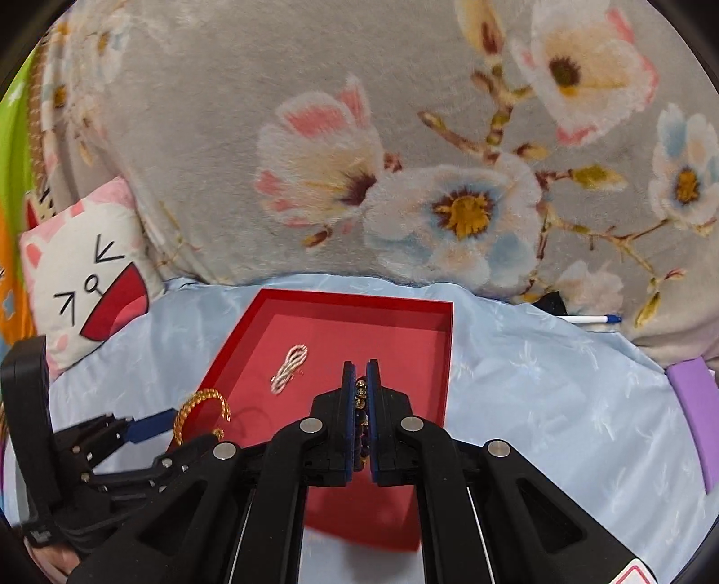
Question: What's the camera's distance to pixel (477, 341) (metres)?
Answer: Approximately 0.303 m.

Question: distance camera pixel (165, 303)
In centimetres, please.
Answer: Somewhere near 44.1 cm.

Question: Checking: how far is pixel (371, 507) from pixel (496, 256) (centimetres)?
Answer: 31.1 cm

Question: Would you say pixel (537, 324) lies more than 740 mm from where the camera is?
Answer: No.

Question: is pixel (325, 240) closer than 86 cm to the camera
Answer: Yes.

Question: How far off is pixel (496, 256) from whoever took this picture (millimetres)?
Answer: It's roughly 317 mm from the lens.

